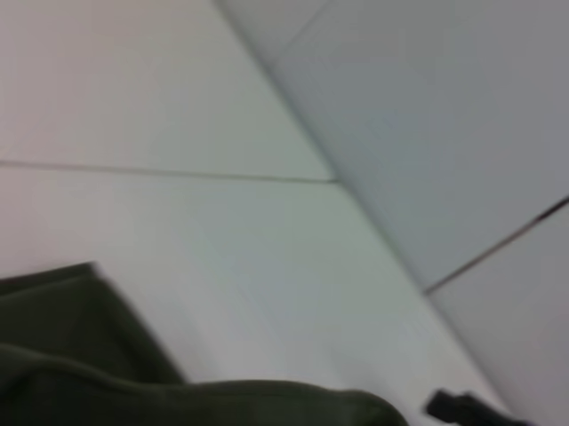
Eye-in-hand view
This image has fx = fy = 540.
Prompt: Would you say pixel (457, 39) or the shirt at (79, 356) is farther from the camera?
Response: pixel (457, 39)

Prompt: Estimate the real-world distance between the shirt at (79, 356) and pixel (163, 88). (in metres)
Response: 0.331

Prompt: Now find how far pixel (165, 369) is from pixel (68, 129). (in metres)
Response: 0.196

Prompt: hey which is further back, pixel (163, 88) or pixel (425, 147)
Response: pixel (425, 147)

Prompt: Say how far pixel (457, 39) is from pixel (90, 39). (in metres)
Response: 0.415

